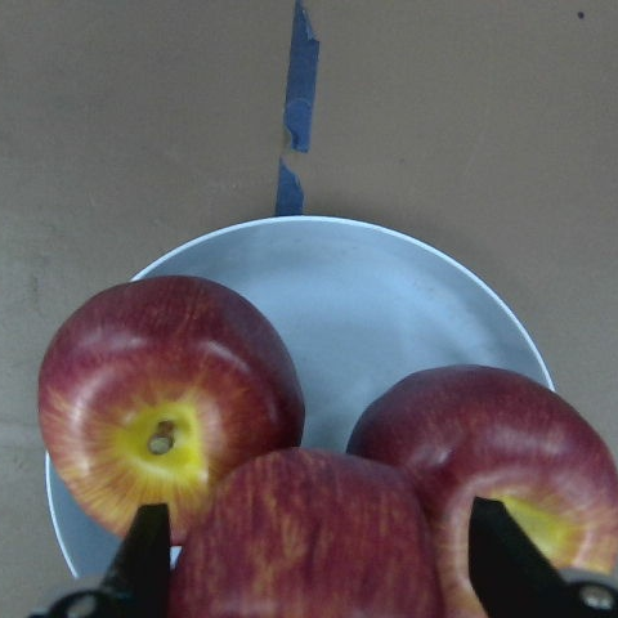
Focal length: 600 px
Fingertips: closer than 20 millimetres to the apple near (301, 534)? nope
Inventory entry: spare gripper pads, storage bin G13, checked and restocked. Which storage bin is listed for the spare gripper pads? The spare gripper pads are listed in storage bin G13.
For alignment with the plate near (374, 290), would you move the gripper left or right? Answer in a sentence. To bring the tool in line with the plate near (374, 290), nudge it right.
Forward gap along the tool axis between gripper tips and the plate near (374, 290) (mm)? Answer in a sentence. The plate near (374, 290) lies ahead of the gripper tips, along the gripper axis, by 58 millimetres.
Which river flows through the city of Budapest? The Danube flows through Budapest.
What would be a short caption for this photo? Red and yellow fruit within a gripper's reach
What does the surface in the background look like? It is a plain, dull brownish-grey surface with a few small marks.
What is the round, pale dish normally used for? It is normally used for holding or serving food.
